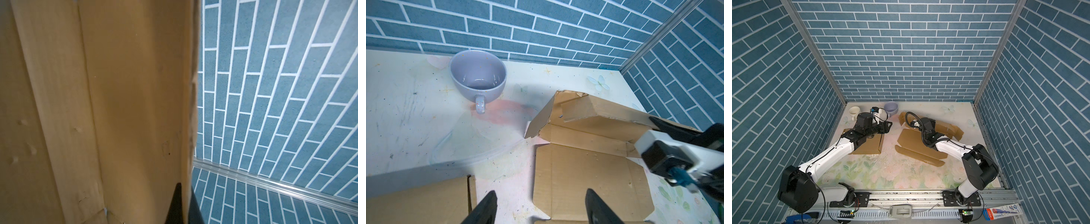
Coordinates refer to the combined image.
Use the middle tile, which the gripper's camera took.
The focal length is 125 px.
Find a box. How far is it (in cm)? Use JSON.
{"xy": [579, 174], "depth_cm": 33.1}
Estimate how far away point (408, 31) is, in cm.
32.3
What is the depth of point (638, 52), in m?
0.64
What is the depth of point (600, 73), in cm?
60.8
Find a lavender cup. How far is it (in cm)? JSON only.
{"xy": [478, 77], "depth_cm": 34.6}
